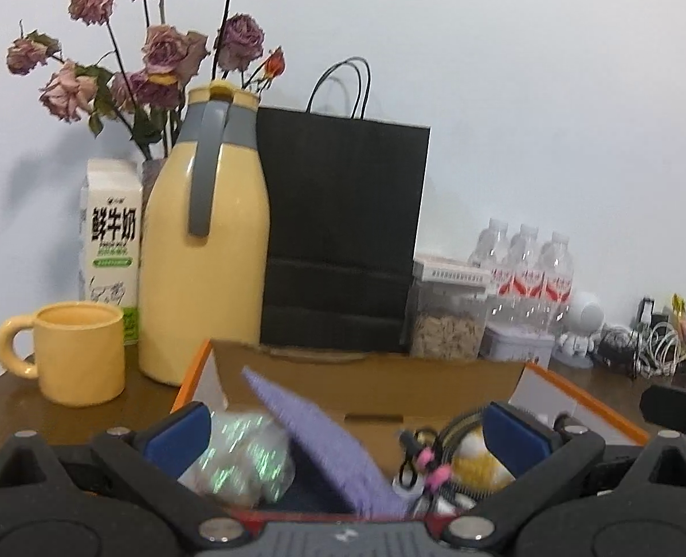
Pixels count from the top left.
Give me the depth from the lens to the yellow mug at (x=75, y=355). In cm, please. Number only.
31.9
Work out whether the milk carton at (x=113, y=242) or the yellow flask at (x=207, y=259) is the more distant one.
milk carton
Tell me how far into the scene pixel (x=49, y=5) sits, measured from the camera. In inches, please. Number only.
20.9
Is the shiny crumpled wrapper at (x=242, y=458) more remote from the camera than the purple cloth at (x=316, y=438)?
no
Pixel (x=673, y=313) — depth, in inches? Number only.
28.3
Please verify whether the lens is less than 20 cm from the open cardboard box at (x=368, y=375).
no
